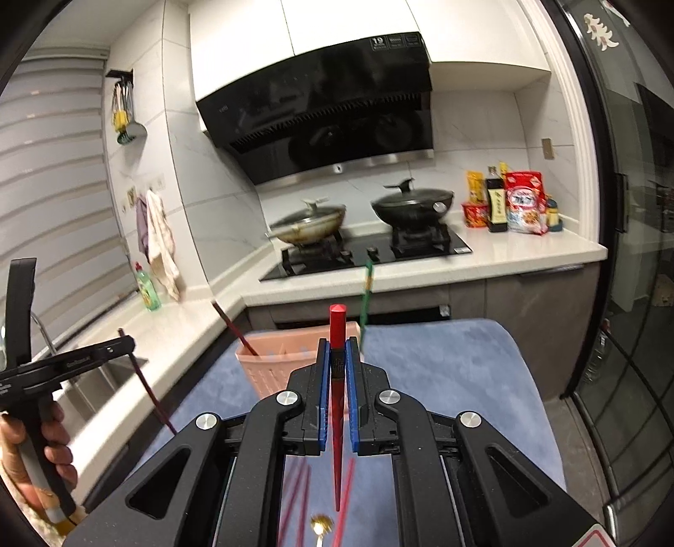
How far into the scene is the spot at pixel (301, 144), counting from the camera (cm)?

The spot at pixel (301, 144) sits about 102.8 cm away.

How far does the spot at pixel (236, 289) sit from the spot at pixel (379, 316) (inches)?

Around 21.1 in.

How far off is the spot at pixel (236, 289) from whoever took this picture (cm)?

It's 93.6 cm away.

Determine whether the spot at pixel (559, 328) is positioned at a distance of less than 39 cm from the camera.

no

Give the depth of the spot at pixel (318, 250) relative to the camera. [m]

The depth is 1.055 m.

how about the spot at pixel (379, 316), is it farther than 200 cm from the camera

no

